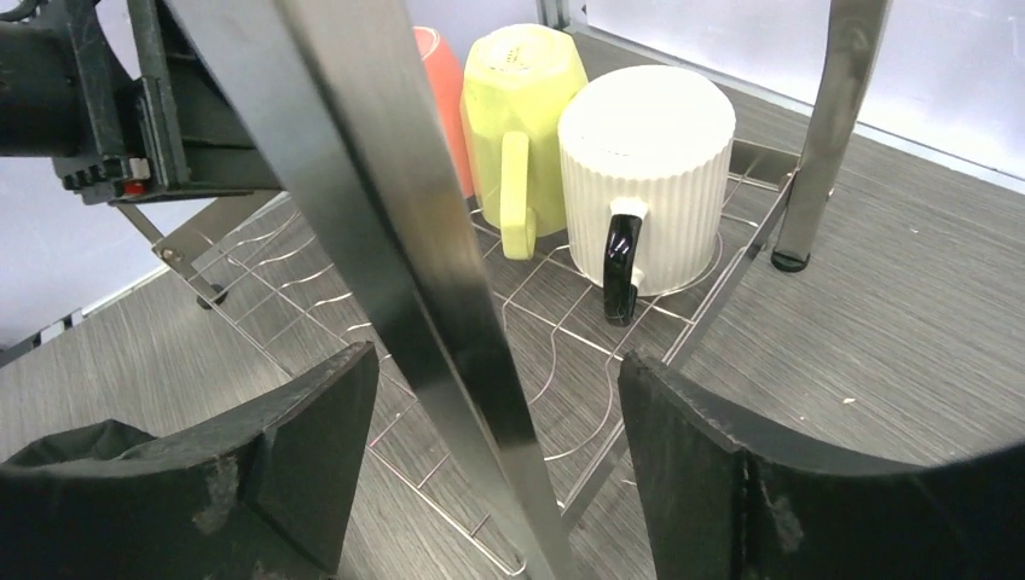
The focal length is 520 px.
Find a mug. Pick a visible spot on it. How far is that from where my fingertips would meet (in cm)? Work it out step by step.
Where the fingertips would meet: at (495, 360), depth ≈ 14.9 cm
Mug: at (649, 120), depth ≈ 24.4 cm
Ahead = object depth - fingertip depth = 24.4 - 14.9 = 9.5 cm
Right of the fingertips ≈ 7.0 cm
Down from the fingertips ≈ -10.1 cm
Distance = sqrt(ahead^2 + right^2 + down^2) = sqrt(9.5^2 + 7.0^2 + (-10.1)^2) = 15.5 cm
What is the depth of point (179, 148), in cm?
23.3
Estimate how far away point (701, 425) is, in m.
0.090
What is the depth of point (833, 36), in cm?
21.9
